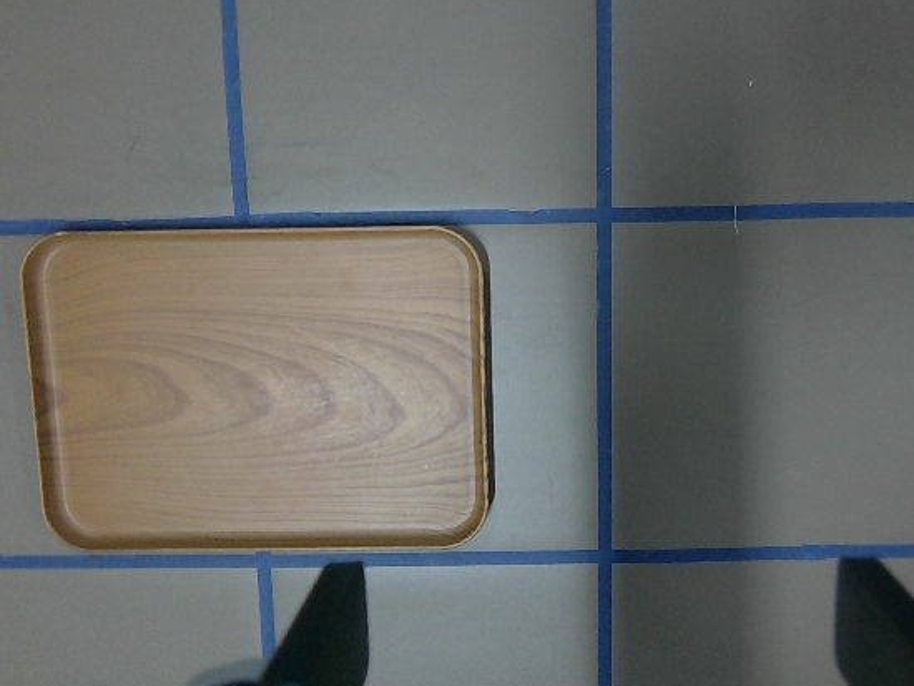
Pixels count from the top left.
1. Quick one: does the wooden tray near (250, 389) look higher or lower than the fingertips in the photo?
higher
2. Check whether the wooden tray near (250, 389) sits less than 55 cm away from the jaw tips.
yep
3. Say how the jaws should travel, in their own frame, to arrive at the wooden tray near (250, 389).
20.9 cm to the left, 4.2 cm down, 36.6 cm forward
